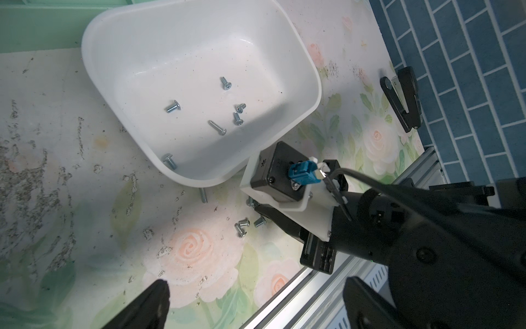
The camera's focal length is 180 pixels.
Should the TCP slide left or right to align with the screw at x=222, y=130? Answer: left
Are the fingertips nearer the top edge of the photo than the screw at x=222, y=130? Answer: no
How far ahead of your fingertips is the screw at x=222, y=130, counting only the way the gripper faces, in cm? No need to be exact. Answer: 18
